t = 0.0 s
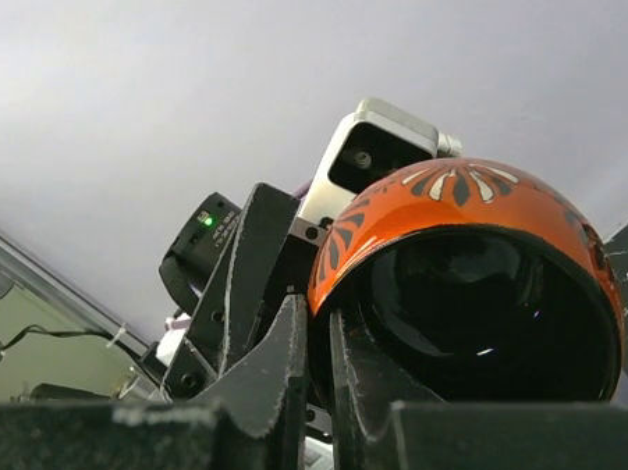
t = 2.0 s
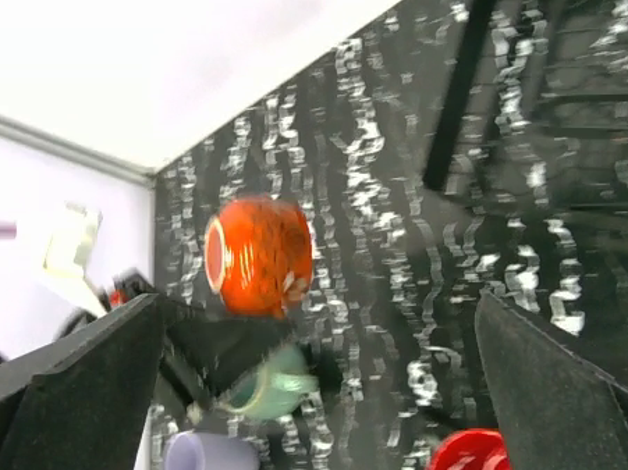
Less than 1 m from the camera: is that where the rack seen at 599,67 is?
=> yes
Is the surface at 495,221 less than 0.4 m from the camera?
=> no
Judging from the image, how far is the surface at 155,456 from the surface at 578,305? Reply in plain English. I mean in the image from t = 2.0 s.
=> Straight line: 0.699 m.
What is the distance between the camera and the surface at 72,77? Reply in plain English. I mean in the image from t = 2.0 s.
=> It's 0.898 m away.
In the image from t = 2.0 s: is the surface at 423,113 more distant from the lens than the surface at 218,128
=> no
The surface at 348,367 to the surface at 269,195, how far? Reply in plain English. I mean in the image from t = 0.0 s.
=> My estimate is 0.154 m.
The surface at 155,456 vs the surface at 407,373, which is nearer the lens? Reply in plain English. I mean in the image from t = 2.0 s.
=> The surface at 407,373 is in front.
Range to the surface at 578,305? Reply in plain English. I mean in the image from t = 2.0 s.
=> 0.510 m.
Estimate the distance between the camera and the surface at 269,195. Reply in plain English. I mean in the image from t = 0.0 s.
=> I'd say 0.240 m.
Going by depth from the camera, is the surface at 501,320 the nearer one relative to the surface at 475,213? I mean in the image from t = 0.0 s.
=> no
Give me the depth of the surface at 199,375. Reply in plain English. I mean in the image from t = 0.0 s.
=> About 0.236 m.
